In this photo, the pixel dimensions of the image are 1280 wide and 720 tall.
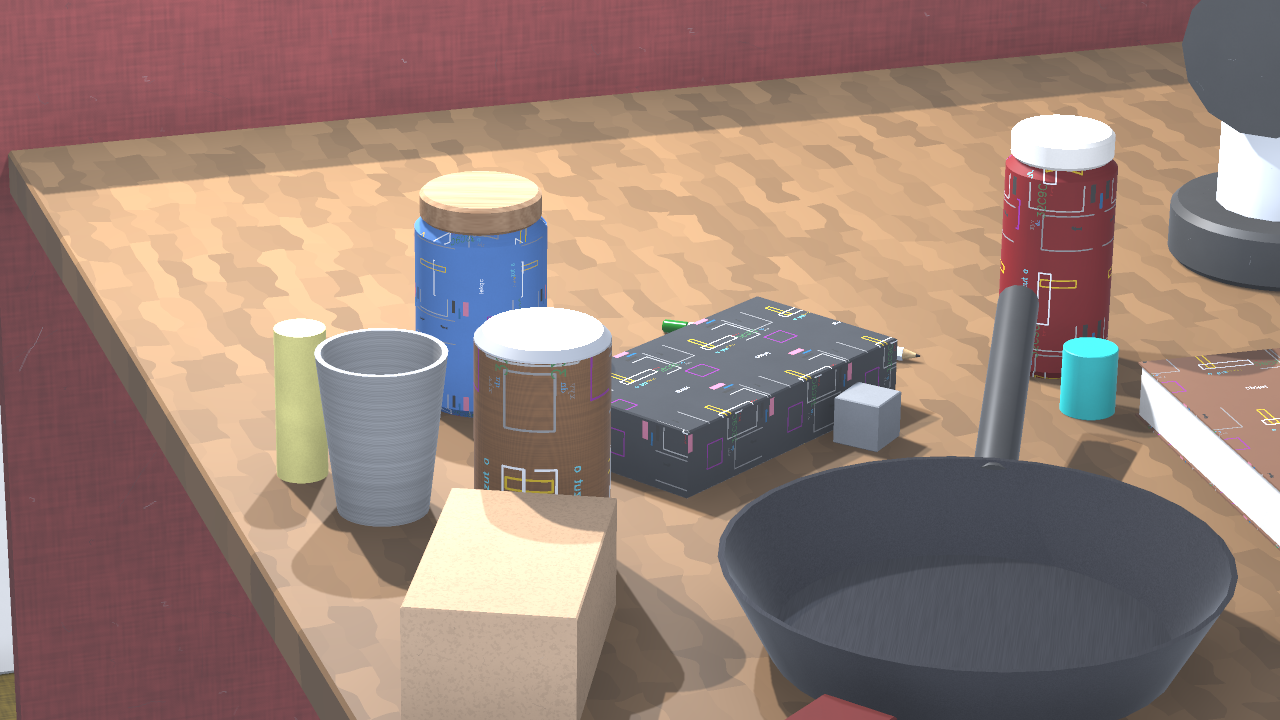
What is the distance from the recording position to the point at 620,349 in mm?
2151

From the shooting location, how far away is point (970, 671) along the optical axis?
1.68 meters

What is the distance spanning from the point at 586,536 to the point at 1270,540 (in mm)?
366

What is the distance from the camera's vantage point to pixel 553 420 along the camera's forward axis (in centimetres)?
182.3

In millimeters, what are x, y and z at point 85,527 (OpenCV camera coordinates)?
(-369, 111, 2569)

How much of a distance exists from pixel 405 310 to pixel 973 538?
0.45 metres

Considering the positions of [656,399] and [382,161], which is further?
[382,161]

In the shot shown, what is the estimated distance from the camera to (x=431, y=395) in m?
1.90

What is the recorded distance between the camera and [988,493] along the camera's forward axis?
1.89 metres

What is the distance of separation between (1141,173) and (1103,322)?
35.1 cm

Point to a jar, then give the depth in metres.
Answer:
(475, 264), 2.017 metres

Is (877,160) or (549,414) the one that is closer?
(549,414)

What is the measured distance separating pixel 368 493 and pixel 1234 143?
0.62 metres

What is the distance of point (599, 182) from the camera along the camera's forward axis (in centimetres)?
241.6

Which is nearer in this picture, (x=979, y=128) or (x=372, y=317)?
(x=372, y=317)

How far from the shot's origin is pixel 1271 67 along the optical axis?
221.1 cm

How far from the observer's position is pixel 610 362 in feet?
6.04

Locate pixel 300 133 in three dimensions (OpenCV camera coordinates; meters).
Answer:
(-0.220, -0.147, 2.499)
